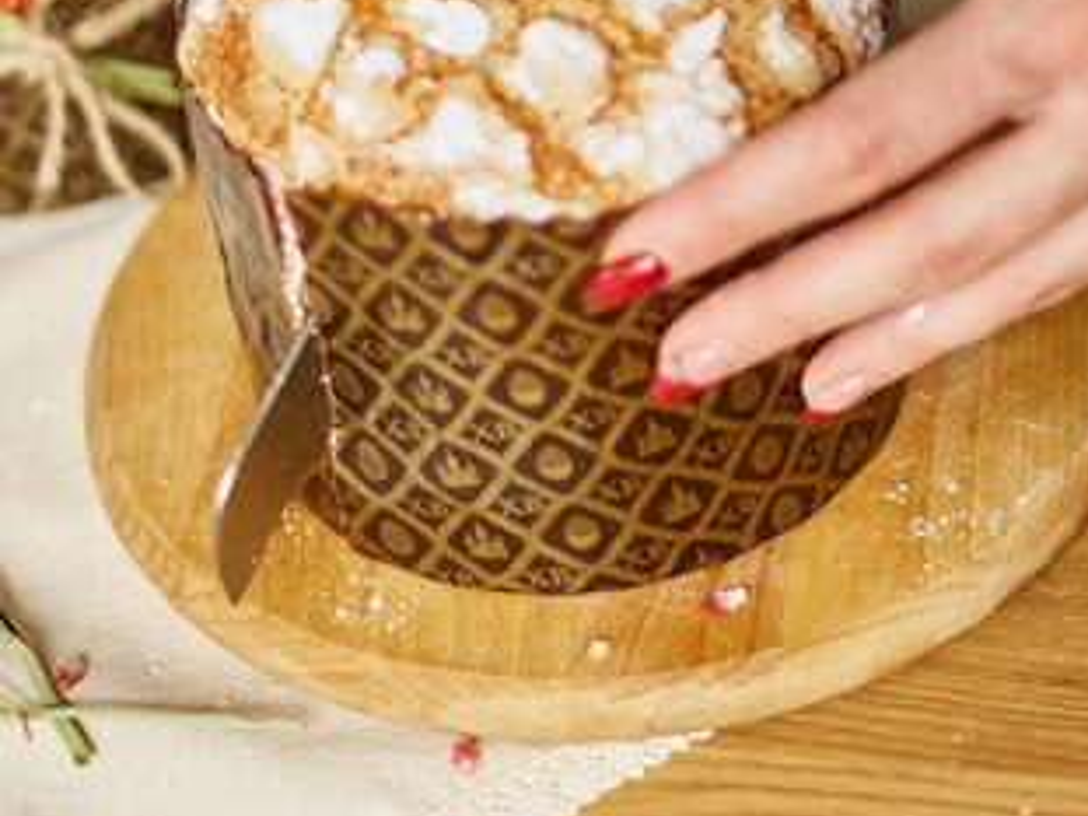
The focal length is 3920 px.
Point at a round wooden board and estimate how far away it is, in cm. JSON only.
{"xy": [645, 646], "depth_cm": 81.7}
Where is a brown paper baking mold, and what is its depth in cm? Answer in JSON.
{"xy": [512, 397], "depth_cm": 79.9}
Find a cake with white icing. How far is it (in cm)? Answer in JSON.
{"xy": [509, 155], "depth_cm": 78.1}
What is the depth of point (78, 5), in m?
0.91
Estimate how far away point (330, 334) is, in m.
0.81
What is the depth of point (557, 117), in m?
0.79
